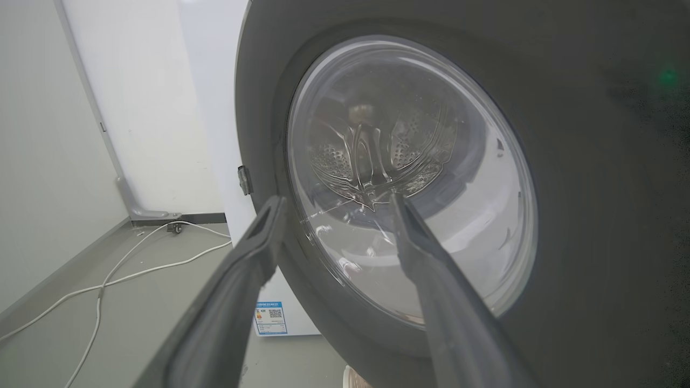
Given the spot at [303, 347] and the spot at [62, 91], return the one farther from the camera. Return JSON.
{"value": "spot at [62, 91]"}
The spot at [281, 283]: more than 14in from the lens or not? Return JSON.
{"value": true}
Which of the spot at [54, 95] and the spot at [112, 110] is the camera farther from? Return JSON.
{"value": "spot at [112, 110]"}
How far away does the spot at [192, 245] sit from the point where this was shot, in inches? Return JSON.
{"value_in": 40.5}
